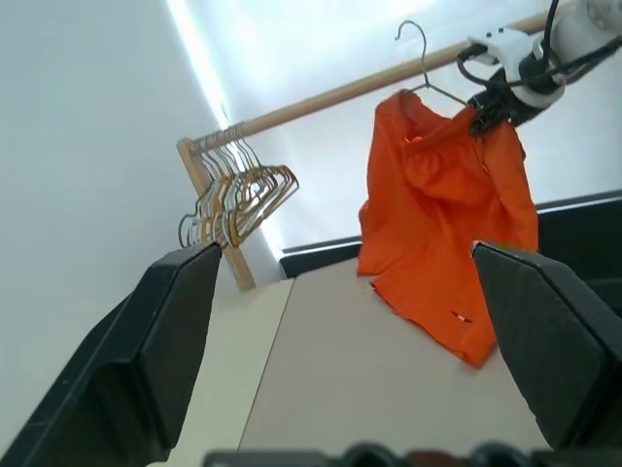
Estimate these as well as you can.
depth check: point column 95, row 339 vs point column 555, row 85, which is farther -> Point column 555, row 85.
Measured from the camera, is point column 391, row 255 farther than point column 471, row 144? Write 1 for yes and 0 for no. -> 1
Quick one: depth of point column 535, row 286? -> 7.8 centimetres.
What is the depth value of point column 605, row 364? -> 6.1 centimetres.
